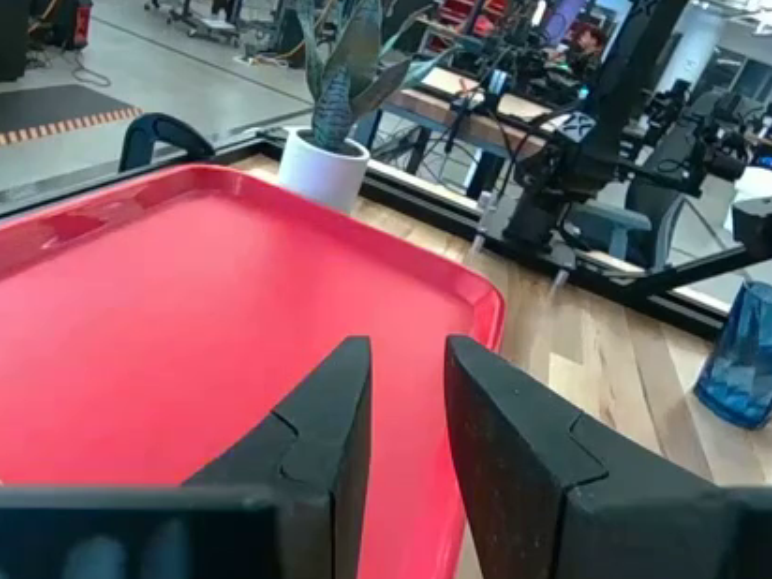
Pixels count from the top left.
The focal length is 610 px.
The tray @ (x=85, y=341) lies to the gripper's left.
The forward distance from the fingertips along the gripper's pointing direction to the tray is 0.237 meters.
